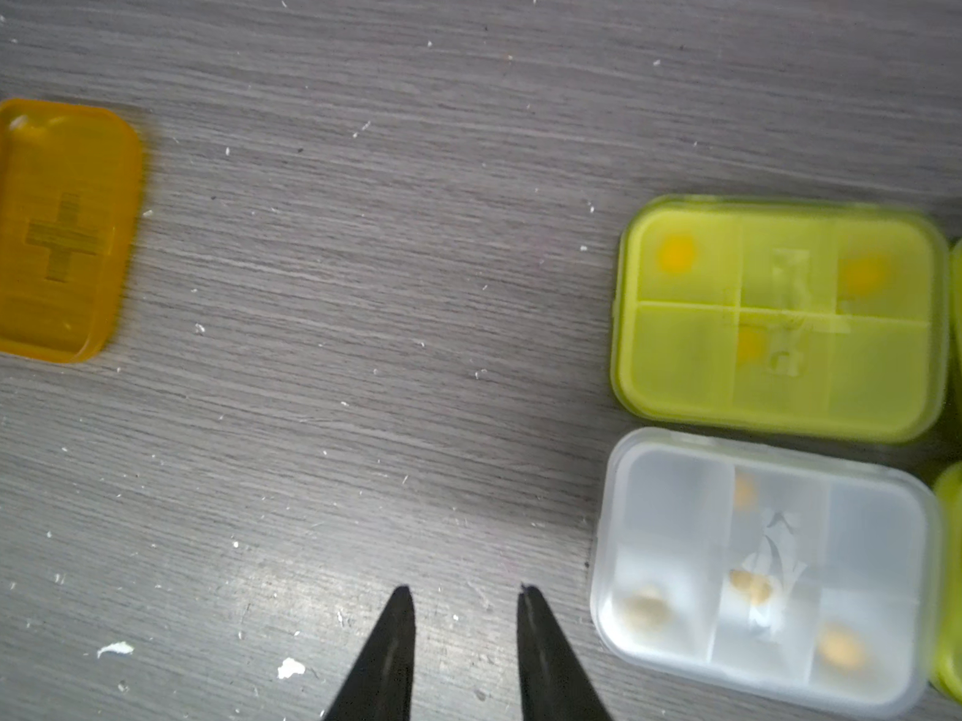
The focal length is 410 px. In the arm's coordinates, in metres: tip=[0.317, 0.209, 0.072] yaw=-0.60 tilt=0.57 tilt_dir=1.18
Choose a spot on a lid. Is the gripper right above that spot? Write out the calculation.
Lid: pixel (766, 562)
Going straight down, the gripper lands at: (503, 532)
Gap right in the picture ≈ 0.081 m
Gap up in the picture ≈ 0.001 m
Picture right, in the arm's axes = (cos(yaw), sin(yaw)) = (cos(-0.60), sin(-0.60)) = (0.825, -0.565)
Picture up, in the arm's axes = (-sin(yaw), cos(yaw)) = (0.565, 0.825)
Move = gap right × picture right + gap up × picture up = 0.081 × (0.825, -0.565) + 0.001 × (0.565, 0.825) = (0.067, -0.045) m
New position = tip + move = (0.317, 0.209) + (0.067, -0.045) = (0.384, 0.164) m
Distance to move = √(0.067² + (-0.045)²) = 0.081 m
Lined up (within 0.02 m)? 0.081 ≥ 0.02, so no
